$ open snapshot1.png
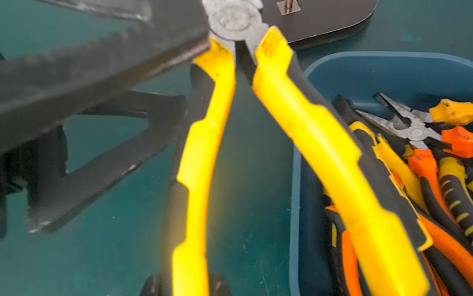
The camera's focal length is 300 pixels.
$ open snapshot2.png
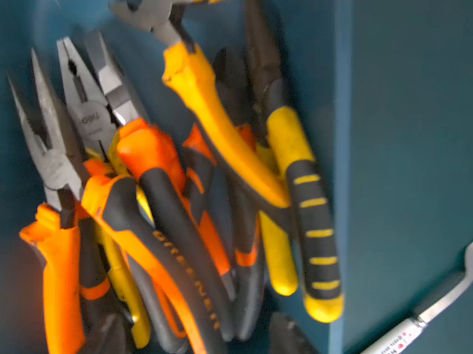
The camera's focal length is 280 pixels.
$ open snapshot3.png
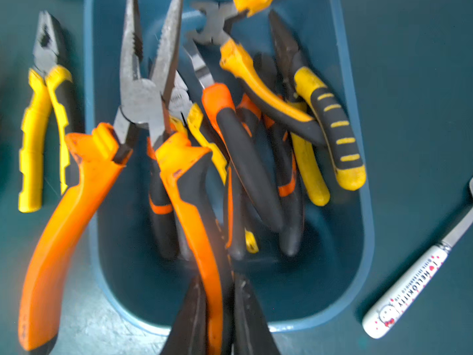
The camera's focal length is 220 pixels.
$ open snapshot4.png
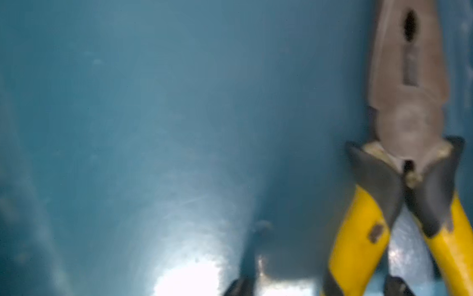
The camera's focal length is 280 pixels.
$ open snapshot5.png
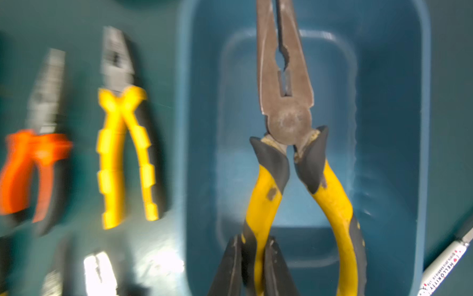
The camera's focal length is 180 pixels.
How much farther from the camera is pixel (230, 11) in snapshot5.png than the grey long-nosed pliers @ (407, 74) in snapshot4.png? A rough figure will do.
9 centimetres.
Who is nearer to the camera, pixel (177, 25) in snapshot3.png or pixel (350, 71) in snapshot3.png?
Pixel (177, 25) in snapshot3.png.
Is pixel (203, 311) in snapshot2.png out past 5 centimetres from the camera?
Yep.
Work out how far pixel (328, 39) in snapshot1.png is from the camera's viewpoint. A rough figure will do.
Roughly 41 centimetres.
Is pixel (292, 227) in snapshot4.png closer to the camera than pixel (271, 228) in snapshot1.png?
Yep.
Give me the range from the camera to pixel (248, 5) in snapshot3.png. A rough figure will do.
Roughly 16 centimetres.
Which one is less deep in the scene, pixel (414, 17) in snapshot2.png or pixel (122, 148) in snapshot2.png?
Pixel (122, 148) in snapshot2.png.
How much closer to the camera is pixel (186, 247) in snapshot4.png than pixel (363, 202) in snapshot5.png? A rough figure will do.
6 centimetres.
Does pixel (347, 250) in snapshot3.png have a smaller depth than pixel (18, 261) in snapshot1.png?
Yep.
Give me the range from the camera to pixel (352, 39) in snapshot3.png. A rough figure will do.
Roughly 21 centimetres.
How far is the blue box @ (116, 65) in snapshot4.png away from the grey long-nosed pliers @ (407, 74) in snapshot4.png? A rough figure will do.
Roughly 8 centimetres.
